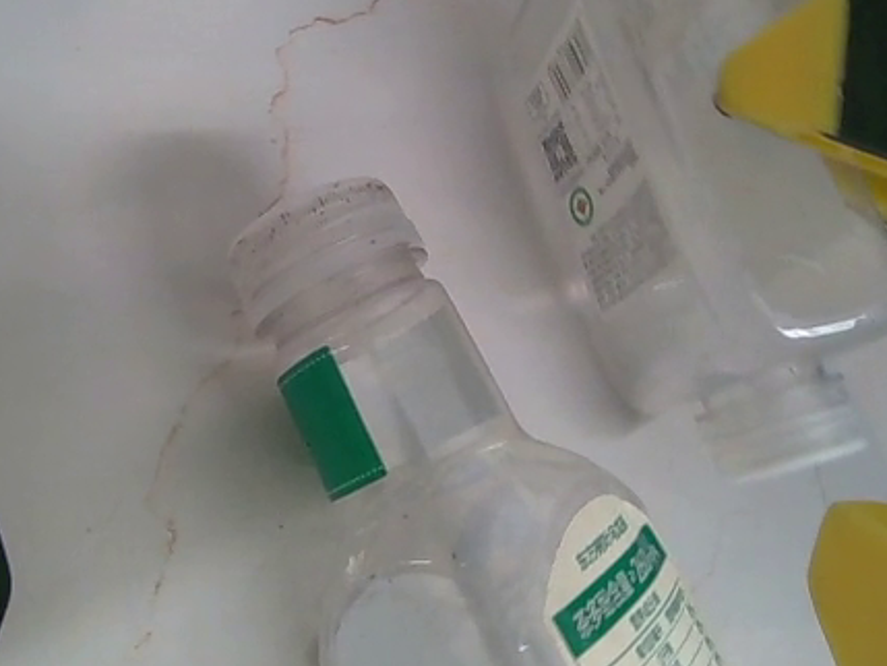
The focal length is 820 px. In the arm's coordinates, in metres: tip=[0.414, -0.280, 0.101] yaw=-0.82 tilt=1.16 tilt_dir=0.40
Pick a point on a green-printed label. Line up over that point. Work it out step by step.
Green-printed label: at (600, 607)
Where the gripper would land: (138, 631)
Gap right in the image ≈ 0.055 m
Gap up in the image ≈ 0.002 m
Image right, in the arm's axes = (cos(yaw), sin(yaw)) = (cos(-0.82), sin(-0.82)) = (0.682, -0.731)
Image up, in the arm's axes = (-sin(yaw), cos(yaw)) = (0.731, 0.682)
Move = gap right × image right + gap up × image up = 0.055 × (0.682, -0.731) + 0.002 × (0.731, 0.682) = (0.039, -0.039) m
Target = tip + move = (0.414, -0.280) + (0.039, -0.039) = (0.453, -0.319) m
Length of the move = √(0.039² + (-0.039)²) = 0.055 m
Lined up already (within 0.02 m)? 0.055 ≥ 0.02, so no
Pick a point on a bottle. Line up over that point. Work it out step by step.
Bottle: at (511, 604)
Where the gripper would land: (138, 631)
Gap right in the image ≈ 0.040 m
Gap up in the image ≈ 0.001 m
Image right, in the arm's axes = (cos(yaw), sin(yaw)) = (cos(-0.82), sin(-0.82)) = (0.682, -0.731)
Image up, in the arm's axes = (-sin(yaw), cos(yaw)) = (0.731, 0.682)
Move = gap right × image right + gap up × image up = 0.040 × (0.682, -0.731) + 0.001 × (0.731, 0.682) = (0.028, -0.029) m
Target = tip + move = (0.414, -0.280) + (0.028, -0.029) = (0.442, -0.309) m
Length of the move = √(0.028² + (-0.029)²) = 0.040 m
Lined up already (within 0.02 m)? 0.040 ≥ 0.02, so no
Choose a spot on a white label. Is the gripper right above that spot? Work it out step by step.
White label: at (619, 228)
Where the gripper would land: (138, 631)
Gap right in the image ≈ 0.107 m
Gap up in the image ≈ 0.111 m
Image right, in the arm's axes = (cos(yaw), sin(yaw)) = (cos(-0.82), sin(-0.82)) = (0.682, -0.731)
Image up, in the arm's axes = (-sin(yaw), cos(yaw)) = (0.731, 0.682)
Move = gap right × image right + gap up × image up = 0.107 × (0.682, -0.731) + 0.111 × (0.731, 0.682) = (0.154, -0.003) m
Target = tip + move = (0.414, -0.280) + (0.154, -0.003) = (0.568, -0.283) m
Length of the move = √(0.154² + (-0.003)²) = 0.154 m
Lined up (within 0.02 m)? 0.154 ≥ 0.02, so no
